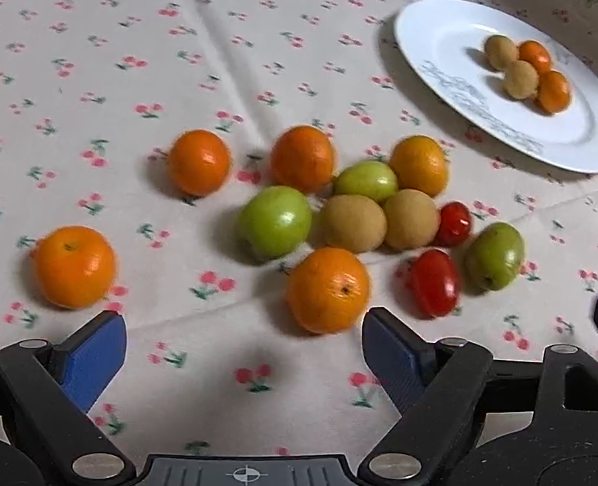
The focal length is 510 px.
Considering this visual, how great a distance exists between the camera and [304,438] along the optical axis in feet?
0.58

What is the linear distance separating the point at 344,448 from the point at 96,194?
15.2 cm

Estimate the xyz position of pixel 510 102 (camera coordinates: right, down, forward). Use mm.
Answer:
(154, -97, 332)

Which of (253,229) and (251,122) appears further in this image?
(251,122)

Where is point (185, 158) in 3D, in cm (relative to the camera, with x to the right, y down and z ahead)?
(-4.9, -3.6, 21.4)

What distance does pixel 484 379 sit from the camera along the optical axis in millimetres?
88

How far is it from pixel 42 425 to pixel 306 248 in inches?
6.43

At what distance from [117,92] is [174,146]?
0.243ft

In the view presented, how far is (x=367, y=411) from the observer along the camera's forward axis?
0.616 feet

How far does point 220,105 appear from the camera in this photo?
267mm

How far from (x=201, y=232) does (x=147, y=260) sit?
0.03 metres

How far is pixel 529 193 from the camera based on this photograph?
28.2 cm

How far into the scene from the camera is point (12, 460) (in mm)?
58

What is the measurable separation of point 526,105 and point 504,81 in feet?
0.08

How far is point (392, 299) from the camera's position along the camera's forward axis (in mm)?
219

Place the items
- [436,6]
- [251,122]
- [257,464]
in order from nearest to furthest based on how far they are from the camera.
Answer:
[257,464]
[251,122]
[436,6]

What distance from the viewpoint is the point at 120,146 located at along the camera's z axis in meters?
0.24

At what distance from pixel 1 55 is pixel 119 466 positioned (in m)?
0.29

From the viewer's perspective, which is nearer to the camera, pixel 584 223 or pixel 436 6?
pixel 584 223

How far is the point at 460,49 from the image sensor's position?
1.184 feet

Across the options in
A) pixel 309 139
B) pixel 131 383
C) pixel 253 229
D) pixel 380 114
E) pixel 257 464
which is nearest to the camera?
pixel 257 464

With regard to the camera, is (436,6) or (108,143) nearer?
(108,143)

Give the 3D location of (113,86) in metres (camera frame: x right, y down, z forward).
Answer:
(-0.104, -0.087, 0.261)
